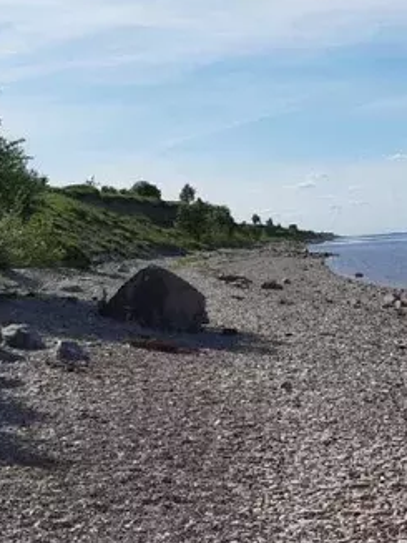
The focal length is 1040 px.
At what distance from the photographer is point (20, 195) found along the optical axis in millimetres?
72496

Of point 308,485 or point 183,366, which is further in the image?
point 183,366

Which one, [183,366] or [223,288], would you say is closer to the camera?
[183,366]

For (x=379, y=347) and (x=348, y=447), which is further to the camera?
(x=379, y=347)

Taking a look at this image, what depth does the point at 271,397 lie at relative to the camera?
23367 millimetres

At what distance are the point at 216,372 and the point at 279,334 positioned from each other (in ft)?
31.7

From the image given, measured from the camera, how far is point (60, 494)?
14.6m

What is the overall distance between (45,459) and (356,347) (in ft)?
59.9

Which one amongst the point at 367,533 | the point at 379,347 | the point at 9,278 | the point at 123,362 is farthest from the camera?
the point at 9,278

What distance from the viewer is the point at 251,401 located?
75.1 ft

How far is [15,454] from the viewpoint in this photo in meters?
16.6

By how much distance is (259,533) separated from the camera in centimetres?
1360

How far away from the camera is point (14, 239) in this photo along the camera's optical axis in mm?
57899

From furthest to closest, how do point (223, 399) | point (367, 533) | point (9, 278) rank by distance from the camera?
point (9, 278) → point (223, 399) → point (367, 533)

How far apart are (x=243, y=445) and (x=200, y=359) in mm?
10580

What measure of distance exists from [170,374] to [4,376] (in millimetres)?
4384

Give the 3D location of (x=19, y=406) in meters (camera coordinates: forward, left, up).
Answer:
(20.59, 3.63, -2.64)

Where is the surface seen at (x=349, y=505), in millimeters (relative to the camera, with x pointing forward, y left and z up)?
(14798, -1993, -3203)

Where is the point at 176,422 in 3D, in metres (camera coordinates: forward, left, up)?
(20.20, 0.52, -2.87)

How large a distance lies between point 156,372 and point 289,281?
154ft

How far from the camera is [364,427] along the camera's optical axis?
20.0m

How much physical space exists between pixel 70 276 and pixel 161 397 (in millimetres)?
36558

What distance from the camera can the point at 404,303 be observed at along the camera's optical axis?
54.4 m
